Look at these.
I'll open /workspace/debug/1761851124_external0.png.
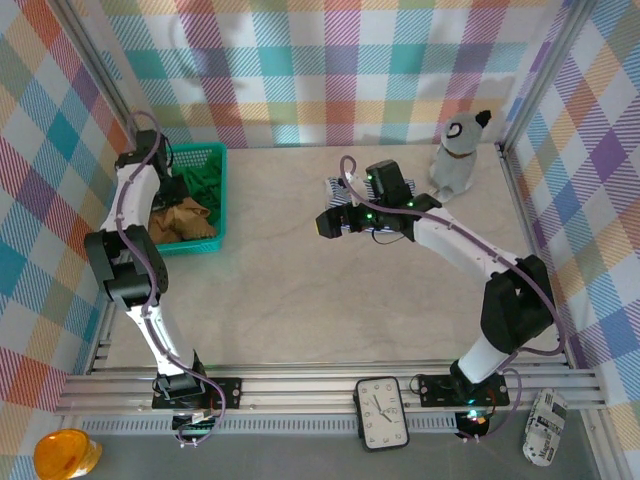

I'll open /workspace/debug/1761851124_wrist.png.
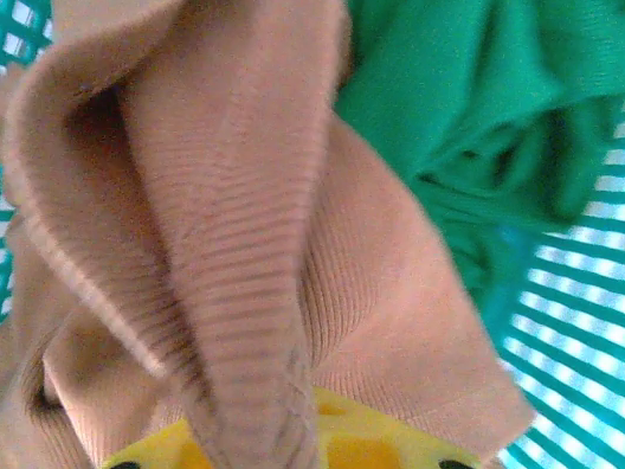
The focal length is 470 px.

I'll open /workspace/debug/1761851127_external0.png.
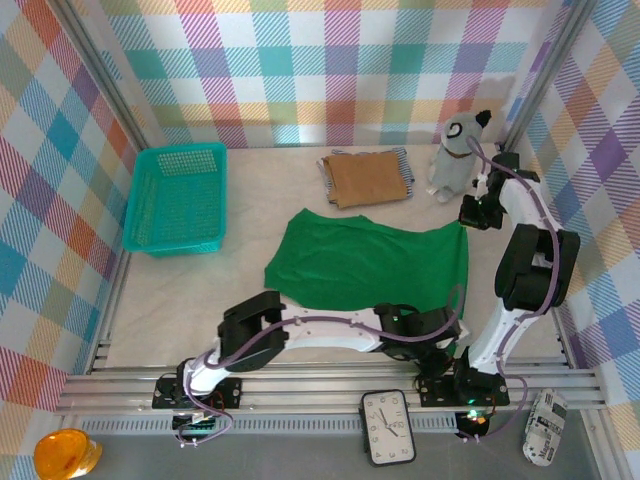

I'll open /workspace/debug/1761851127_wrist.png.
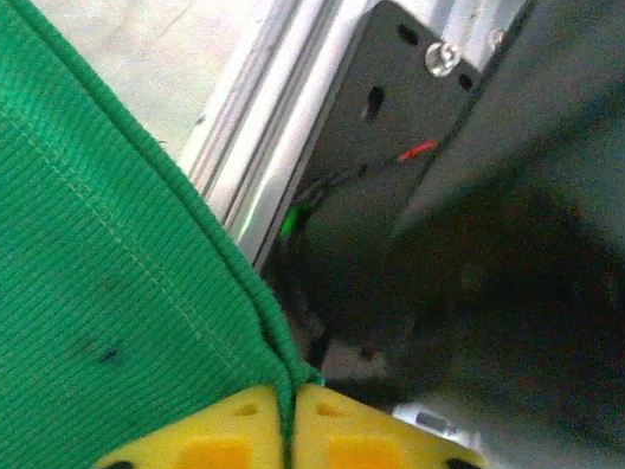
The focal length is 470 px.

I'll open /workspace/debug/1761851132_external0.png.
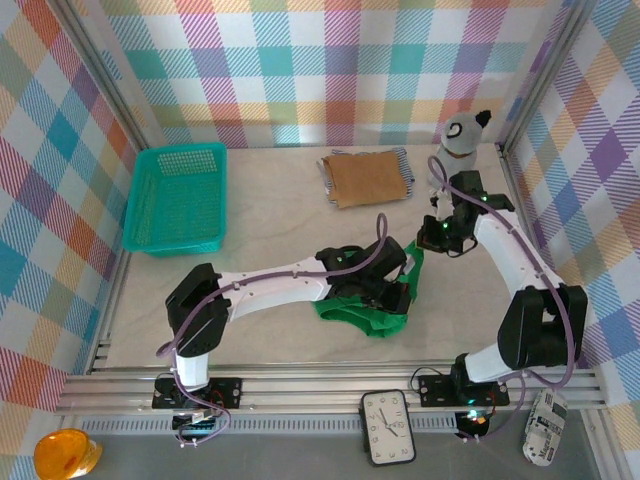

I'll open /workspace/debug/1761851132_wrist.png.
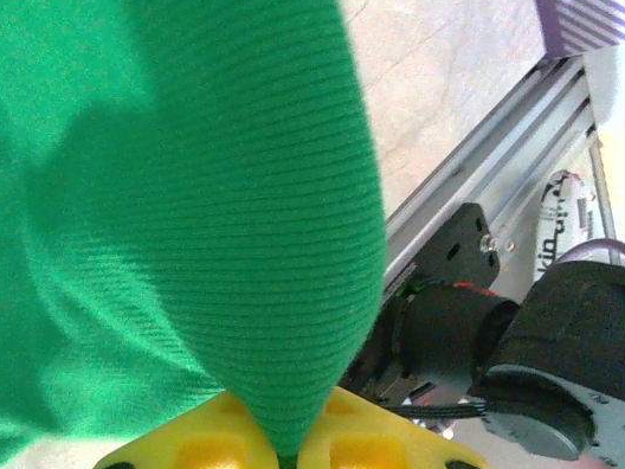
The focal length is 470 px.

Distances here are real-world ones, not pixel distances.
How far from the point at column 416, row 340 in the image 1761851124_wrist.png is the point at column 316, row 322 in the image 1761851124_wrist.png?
0.037 metres.

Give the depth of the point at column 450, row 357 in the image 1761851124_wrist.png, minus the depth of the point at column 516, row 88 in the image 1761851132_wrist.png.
-0.266 metres.

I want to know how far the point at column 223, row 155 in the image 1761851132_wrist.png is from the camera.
0.078 metres.

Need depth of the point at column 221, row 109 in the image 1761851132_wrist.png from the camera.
0.076 metres.

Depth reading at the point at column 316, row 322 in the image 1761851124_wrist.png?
0.095 metres.

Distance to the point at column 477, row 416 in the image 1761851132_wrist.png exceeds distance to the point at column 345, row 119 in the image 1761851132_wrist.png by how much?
0.161 metres.

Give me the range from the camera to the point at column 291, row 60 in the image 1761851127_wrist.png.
0.171 metres.

